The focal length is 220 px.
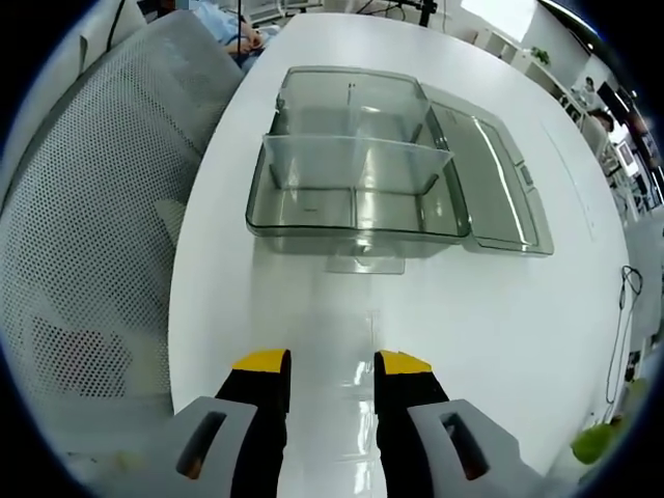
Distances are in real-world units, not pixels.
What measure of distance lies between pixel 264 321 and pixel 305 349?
0.031 m

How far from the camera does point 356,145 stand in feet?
0.369

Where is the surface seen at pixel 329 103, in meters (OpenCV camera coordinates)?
(-0.003, -0.148, 0.179)

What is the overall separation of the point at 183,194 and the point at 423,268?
8.38 inches

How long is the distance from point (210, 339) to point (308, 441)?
3.78 inches

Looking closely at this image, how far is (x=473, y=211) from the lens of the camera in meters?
0.126

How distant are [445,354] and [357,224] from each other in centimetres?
11.0

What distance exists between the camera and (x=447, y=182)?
0.397ft

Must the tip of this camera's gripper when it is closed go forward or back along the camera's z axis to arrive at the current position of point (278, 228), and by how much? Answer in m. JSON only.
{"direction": "back", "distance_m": 0.029}

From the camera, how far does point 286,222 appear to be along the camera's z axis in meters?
0.146

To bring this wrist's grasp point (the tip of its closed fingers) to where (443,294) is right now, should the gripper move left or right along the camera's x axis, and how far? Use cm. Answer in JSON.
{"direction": "right", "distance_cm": 7.3}

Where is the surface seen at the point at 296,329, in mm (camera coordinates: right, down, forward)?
(-23, 47, 129)

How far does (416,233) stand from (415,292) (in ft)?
0.178

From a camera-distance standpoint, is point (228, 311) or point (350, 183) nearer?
point (228, 311)

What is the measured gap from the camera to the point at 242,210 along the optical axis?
151 mm

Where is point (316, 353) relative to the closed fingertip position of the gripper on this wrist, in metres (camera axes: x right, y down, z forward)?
(-0.014, -0.001, 0.000)

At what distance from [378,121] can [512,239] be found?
0.158 metres

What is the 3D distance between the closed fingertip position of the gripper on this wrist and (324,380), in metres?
0.020

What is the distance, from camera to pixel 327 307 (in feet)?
0.438

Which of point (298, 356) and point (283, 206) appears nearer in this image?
point (298, 356)

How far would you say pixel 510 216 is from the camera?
5.23 inches

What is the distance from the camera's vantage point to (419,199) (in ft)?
0.503

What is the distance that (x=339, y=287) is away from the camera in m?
0.137

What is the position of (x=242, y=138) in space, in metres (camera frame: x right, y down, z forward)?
(-0.084, -0.108, 0.172)

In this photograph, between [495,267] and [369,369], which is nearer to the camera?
[369,369]
